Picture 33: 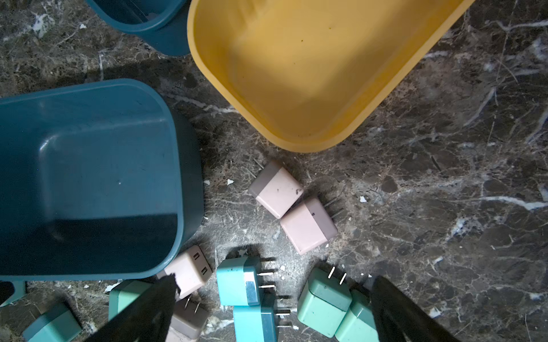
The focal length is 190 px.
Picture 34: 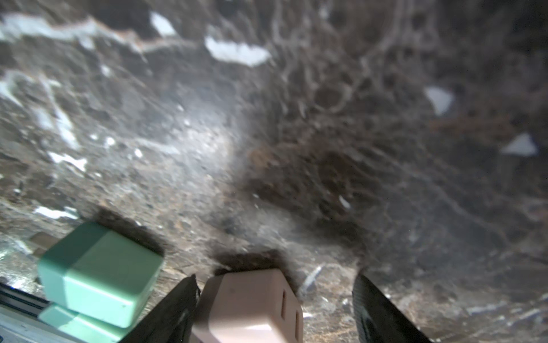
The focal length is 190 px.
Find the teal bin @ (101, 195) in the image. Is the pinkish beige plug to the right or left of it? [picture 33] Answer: right
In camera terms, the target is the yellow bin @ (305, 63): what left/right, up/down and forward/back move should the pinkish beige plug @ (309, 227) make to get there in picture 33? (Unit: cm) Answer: left 0.0, up 16.1, forward 1.9
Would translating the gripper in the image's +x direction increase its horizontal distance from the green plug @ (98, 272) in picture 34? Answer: yes
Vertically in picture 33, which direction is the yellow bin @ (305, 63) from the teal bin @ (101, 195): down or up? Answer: up
